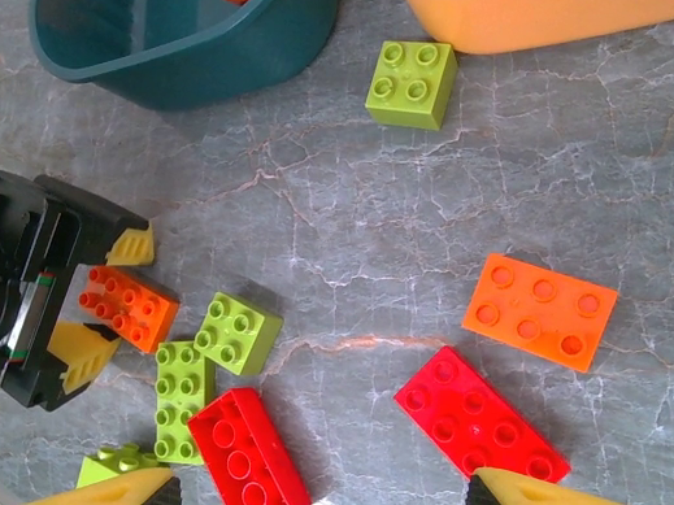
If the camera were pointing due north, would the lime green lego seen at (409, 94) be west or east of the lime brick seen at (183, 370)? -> east
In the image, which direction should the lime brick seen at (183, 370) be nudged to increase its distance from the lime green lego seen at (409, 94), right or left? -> left
